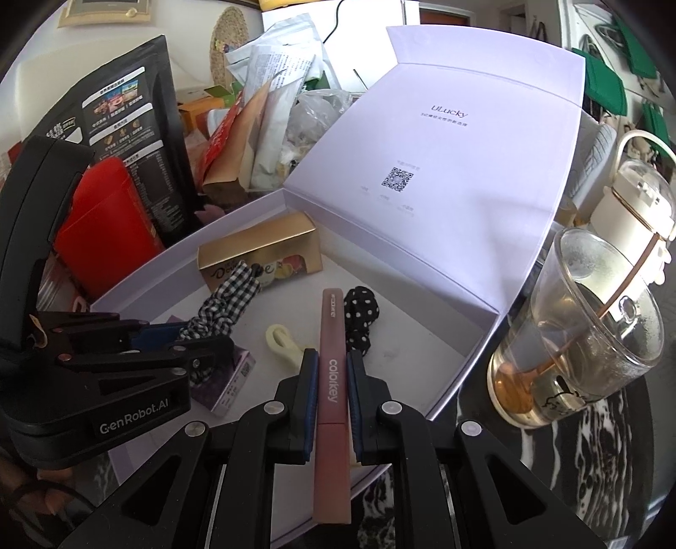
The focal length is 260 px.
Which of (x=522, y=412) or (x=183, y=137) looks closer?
(x=522, y=412)

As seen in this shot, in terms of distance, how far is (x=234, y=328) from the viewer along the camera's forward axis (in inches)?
7.80

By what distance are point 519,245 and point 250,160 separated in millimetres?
274

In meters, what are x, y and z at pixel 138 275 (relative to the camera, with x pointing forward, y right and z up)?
(0.183, -0.171, 0.011)

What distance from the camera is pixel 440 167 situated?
16.1 cm

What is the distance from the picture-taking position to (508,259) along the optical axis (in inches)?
4.88

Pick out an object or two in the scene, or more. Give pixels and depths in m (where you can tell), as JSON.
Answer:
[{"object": "glass mug", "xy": [592, 330]}, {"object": "gold Dove box", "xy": [257, 249], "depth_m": 0.193}, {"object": "black pouch", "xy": [126, 135]}, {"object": "polka-dot scrunchie", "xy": [361, 317], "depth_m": 0.173}, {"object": "red tin", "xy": [101, 228]}, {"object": "slim pink cosmetic box", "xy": [332, 359], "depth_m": 0.117}]

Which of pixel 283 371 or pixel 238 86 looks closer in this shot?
pixel 283 371

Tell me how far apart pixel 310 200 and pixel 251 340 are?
12.7 cm

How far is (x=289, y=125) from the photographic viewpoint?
257 mm

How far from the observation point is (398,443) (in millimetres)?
62

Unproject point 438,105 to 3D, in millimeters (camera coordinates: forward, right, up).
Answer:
(177, 96, 165)

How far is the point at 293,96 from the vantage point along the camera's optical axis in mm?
237

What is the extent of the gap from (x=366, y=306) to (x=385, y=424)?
0.110 metres

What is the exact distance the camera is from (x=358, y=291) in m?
0.182

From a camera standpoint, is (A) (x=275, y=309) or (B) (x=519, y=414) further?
(A) (x=275, y=309)

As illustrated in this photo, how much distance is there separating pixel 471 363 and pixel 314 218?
17.3cm

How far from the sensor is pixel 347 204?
0.194 m
